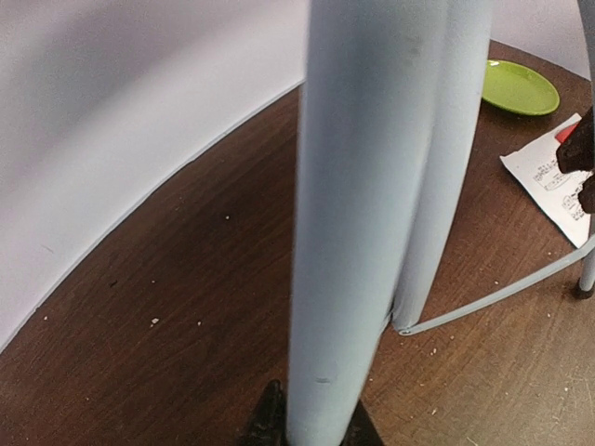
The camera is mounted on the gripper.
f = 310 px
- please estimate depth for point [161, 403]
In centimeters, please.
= 23.9
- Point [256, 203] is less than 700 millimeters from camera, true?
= Yes
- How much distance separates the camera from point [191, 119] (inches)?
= 16.2
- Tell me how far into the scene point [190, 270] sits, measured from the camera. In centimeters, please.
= 31.5
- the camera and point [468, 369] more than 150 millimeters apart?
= Yes
